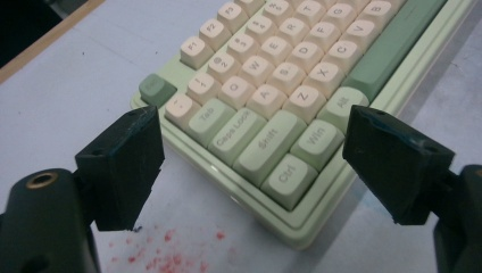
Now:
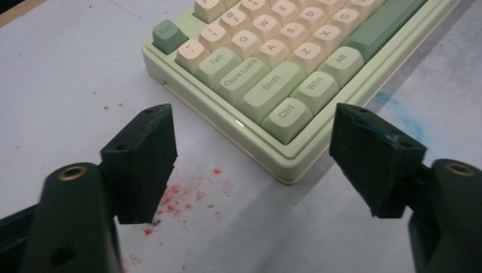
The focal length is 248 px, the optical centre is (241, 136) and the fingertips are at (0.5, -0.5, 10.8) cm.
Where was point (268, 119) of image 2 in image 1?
[267, 183]
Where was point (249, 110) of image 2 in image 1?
[246, 173]
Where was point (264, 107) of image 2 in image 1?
[262, 170]
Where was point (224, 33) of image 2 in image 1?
[213, 82]
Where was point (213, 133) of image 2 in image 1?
[212, 191]
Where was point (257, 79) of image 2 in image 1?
[252, 134]
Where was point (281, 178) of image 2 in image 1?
[289, 244]
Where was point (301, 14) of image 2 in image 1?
[294, 51]
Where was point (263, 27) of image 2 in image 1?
[254, 71]
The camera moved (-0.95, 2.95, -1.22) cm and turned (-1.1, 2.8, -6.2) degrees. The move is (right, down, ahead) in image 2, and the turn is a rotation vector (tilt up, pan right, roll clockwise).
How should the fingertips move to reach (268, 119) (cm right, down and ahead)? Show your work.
Match in image 1: (267, 183)
Lens distortion: small
Corrected for the turn = (267, 183) rotated by (1.1, -2.8, 6.2) degrees = (250, 180)
Disparity in y = 180 - 119 = 61 px
Pixels from centre = 180 - 136 = 44 px
Depth = (focal length · move down - pixels from centre · move ahead) / disparity = (248 · 2.95 - 44 · (-1.22)) / 61 = (731.6 - (-53.68)) / 61 = 785.28 / 61 = 12.9 cm
Right of the camera = (x - centre x) · depth / focal length = (268 - 241) · 12.9 / 248 = 1.4 cm
Down from the camera = (y - centre y) · depth / focal length = (119 - 136) · 12.9 / 248 = -0.9 cm
From the fingertips = (right, down, depth) - fingertips = (1.4, -0.9, 12.9) - (0.5, -0.5, 10.8) = (0.9, -0.4, 2.1) cm
Would the fingertips close on that exact spot? no
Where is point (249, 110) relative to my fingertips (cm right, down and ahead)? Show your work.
Match in image 1: (246, 173)
Lens distortion: small
Corrected for the turn = (246, 173) rotated by (1.1, -2.8, 6.2) degrees = (230, 168)
Disparity in y = 168 - 110 = 58 px
Pixels from centre = 168 - 136 = 32 px
Depth = (focal length · move down - pixels from centre · move ahead) / disparity = (248 · 2.95 - 32 · (-1.22)) / 58 = (731.6 - (-39.04)) / 58 = 770.64 / 58 = 13.3 cm
Right of the camera = (x - centre x) · depth / focal length = (249 - 241) · 13.3 / 248 = 0.4 cm
Down from the camera = (y - centre y) · depth / focal length = (110 - 136) · 13.3 / 248 = -1.4 cm
From the fingertips = (right, down, depth) - fingertips = (0.4, -1.4, 13.3) - (0.5, -0.5, 10.8) = (-0.1, -0.9, 2.5) cm
Would the fingertips close on that exact spot? no
